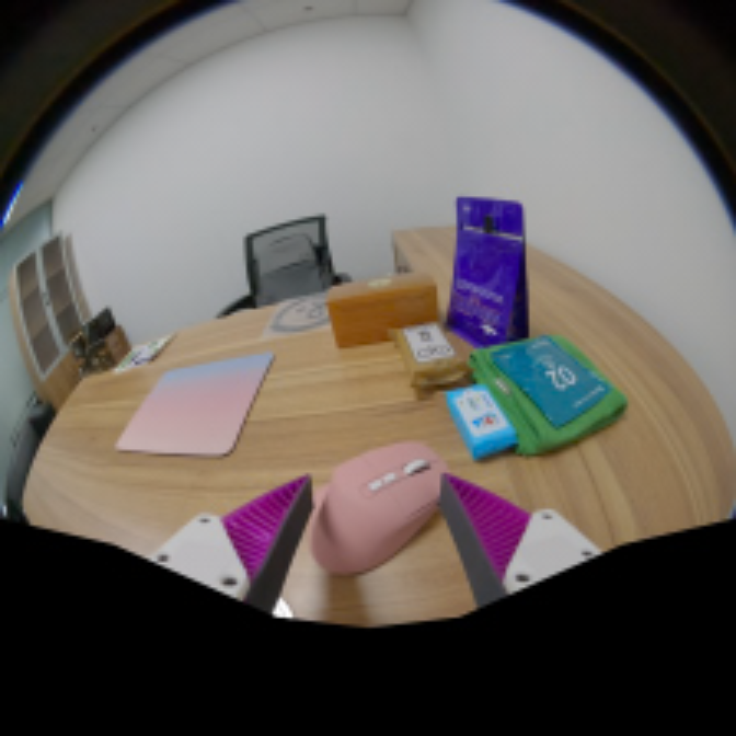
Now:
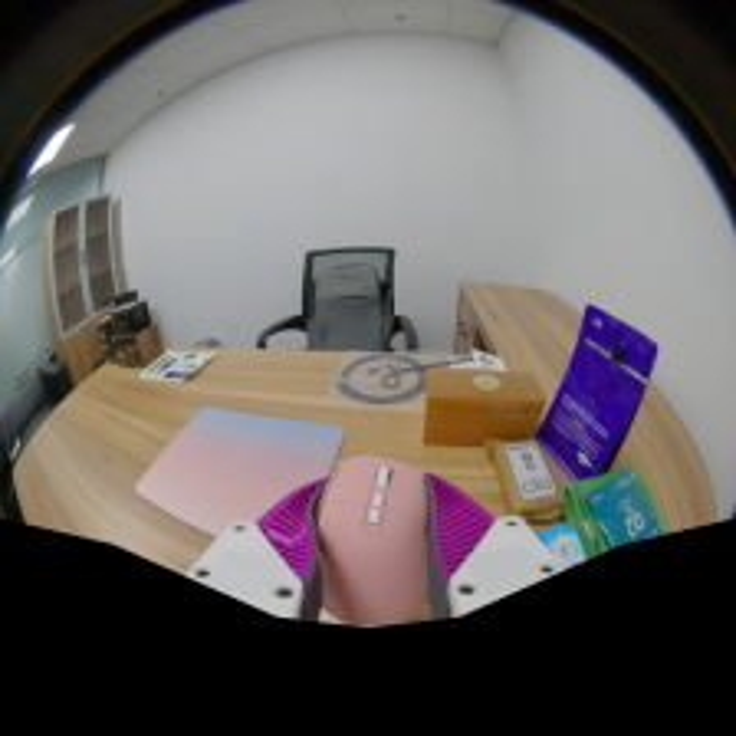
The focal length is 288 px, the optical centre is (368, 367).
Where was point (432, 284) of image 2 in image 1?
[369, 241]
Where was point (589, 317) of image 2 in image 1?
[460, 206]
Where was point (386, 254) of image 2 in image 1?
[317, 222]
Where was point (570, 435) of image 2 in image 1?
[470, 312]
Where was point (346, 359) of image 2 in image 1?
[279, 308]
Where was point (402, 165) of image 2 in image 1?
[322, 139]
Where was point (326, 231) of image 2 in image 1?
[262, 214]
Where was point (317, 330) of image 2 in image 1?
[264, 302]
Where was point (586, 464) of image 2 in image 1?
[491, 333]
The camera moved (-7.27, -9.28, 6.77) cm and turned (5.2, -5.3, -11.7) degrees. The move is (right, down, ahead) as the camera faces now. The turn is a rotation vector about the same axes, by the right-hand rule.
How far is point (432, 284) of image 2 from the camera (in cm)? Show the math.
In image 1: (369, 241)
Lens distortion: too large to triangulate
Depth by eye ≈ 158.9 cm
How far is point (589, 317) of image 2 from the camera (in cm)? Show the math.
In image 1: (460, 206)
Lens distortion: too large to triangulate
Depth by eye ≈ 26.3 cm
